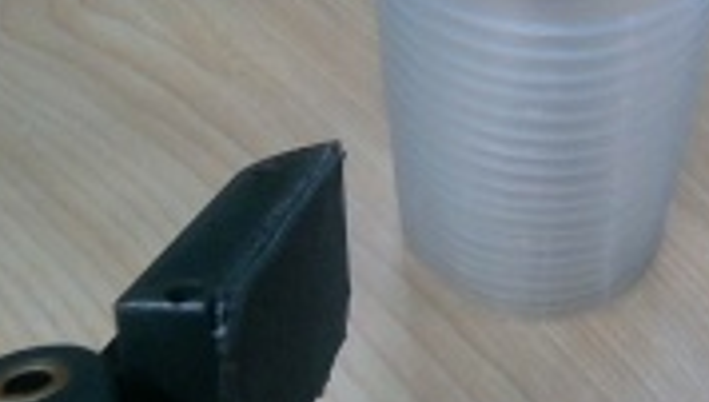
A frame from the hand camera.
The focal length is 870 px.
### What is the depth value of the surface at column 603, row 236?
The surface at column 603, row 236 sits about 0.186m away.

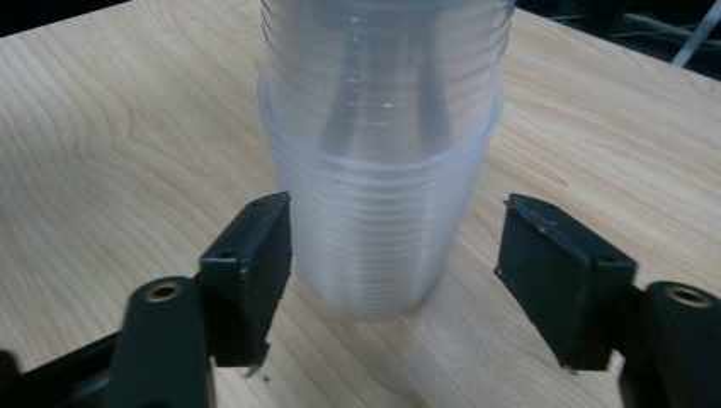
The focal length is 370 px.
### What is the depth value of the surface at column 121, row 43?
The surface at column 121, row 43 sits about 0.306m away.

